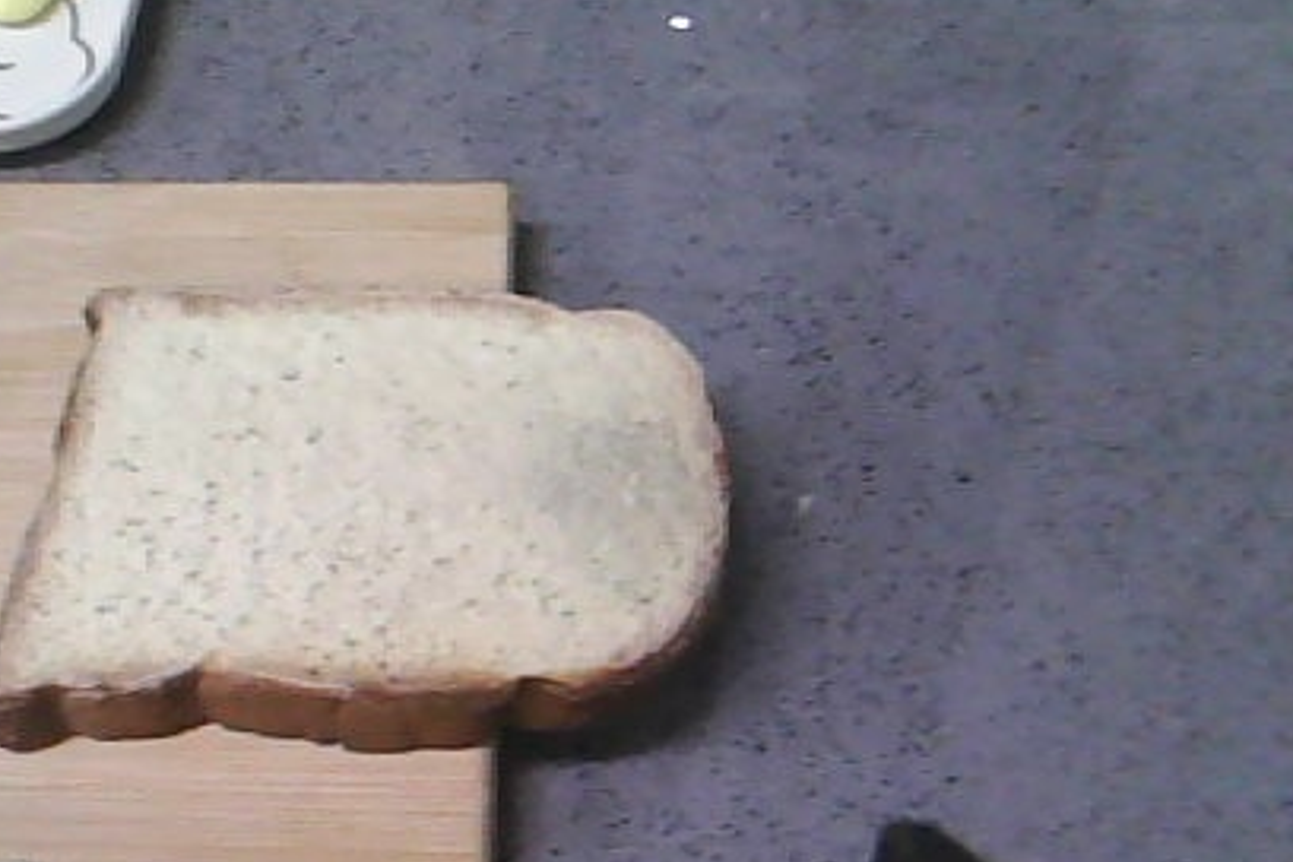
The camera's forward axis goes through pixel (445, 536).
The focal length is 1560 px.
**Question:** If the camera's axes are x right, y down, z forward, what are the coordinates of the bread relative to the camera, in centimeters?
**Answer:** (-1.4, -0.2, 30.6)

